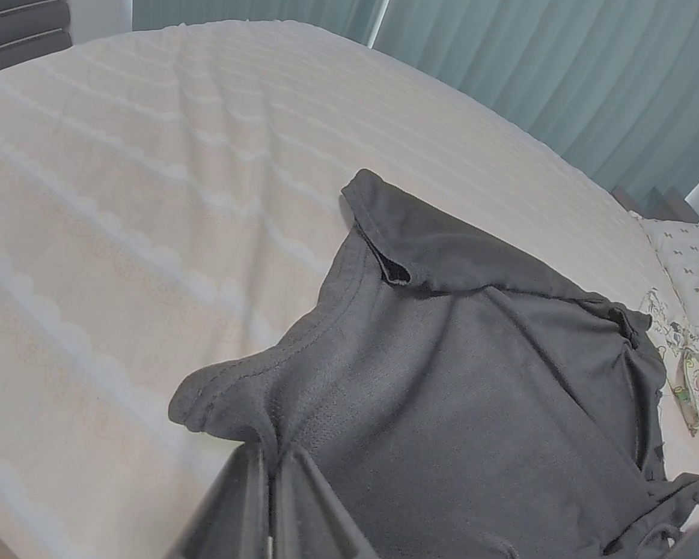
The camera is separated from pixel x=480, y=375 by 0.212 m.
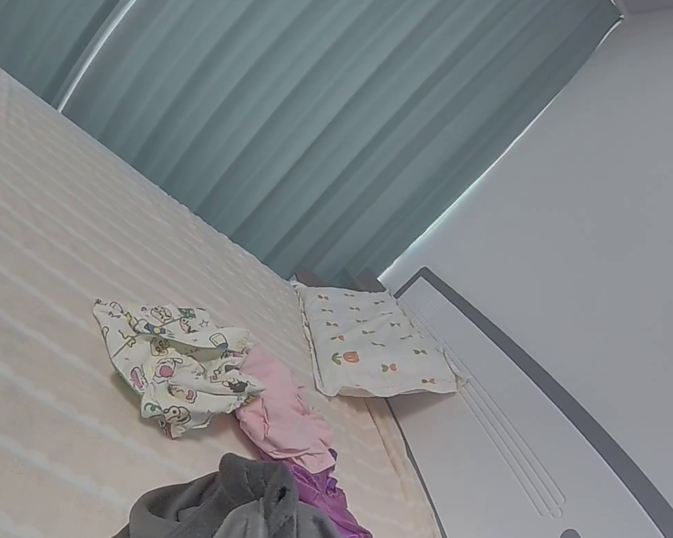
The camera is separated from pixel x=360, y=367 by 0.981 m.
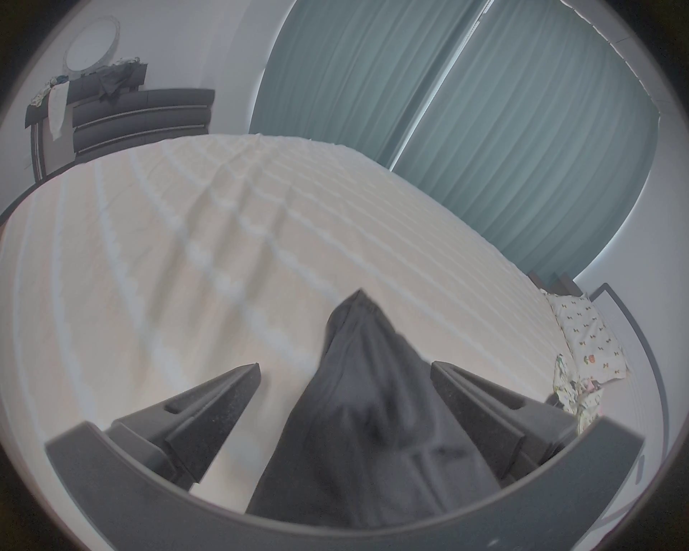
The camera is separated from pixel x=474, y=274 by 0.424 m.
